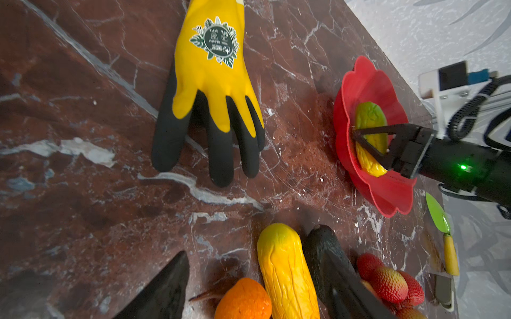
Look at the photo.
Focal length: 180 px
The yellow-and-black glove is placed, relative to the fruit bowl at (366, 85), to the left in this shot.
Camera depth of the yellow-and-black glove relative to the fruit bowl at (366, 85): closer.
